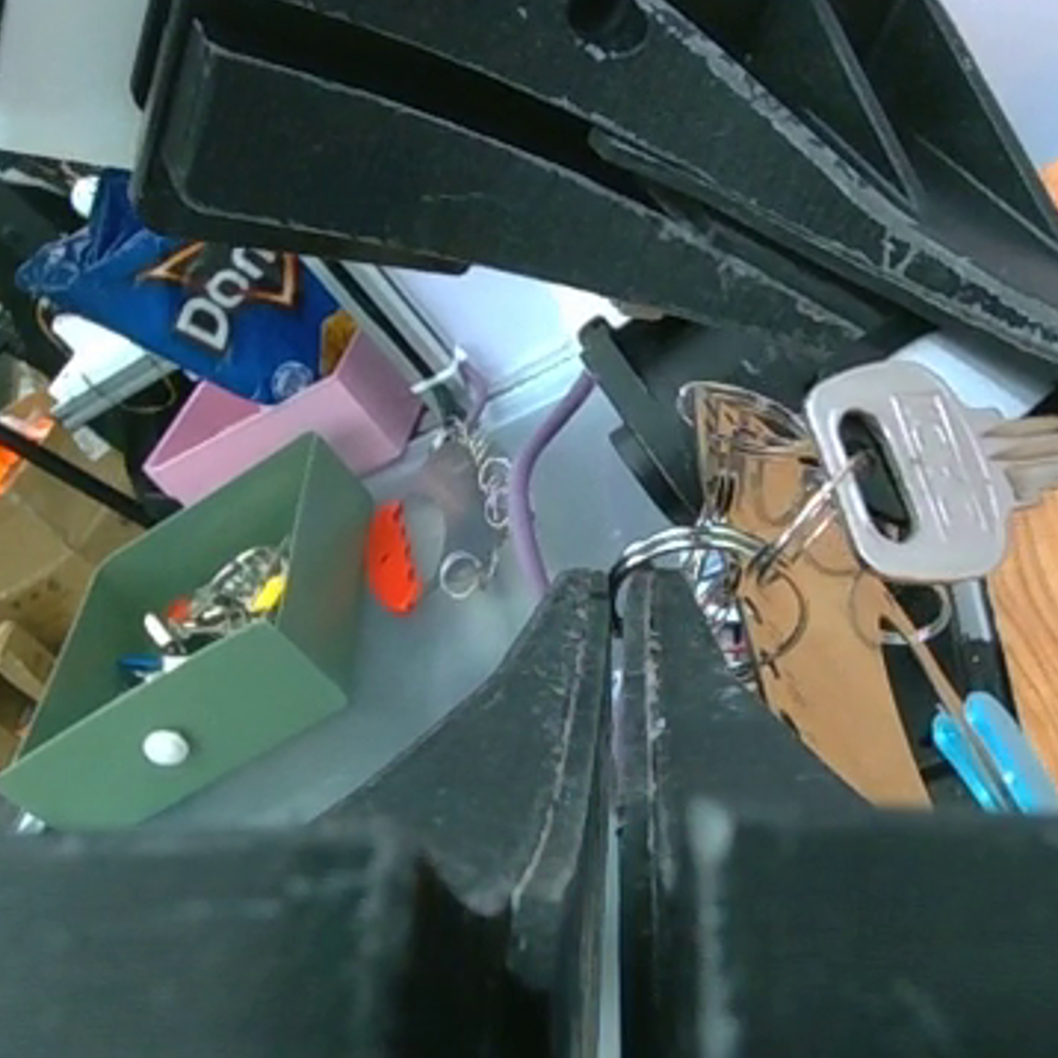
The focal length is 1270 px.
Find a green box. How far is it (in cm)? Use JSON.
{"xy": [258, 687], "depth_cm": 63.1}
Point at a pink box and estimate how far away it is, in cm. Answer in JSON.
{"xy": [356, 409], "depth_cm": 79.6}
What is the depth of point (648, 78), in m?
0.145
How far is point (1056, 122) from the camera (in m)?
0.684
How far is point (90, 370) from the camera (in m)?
1.324
